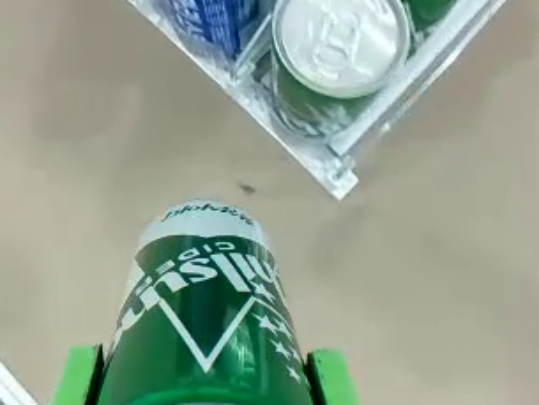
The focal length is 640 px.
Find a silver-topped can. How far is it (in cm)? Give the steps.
Location: (341, 27)
Edge pixels: (274, 50), (407, 50)
Size in pixels = 407 - 274 = 133 px
Real size ~ 5.1 cm
Distance from the camera = focal length * real size / size in pixels = 640 * 5.1 / 133 = 24.5 cm
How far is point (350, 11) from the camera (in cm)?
22.9
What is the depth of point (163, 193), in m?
0.377
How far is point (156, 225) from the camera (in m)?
0.194
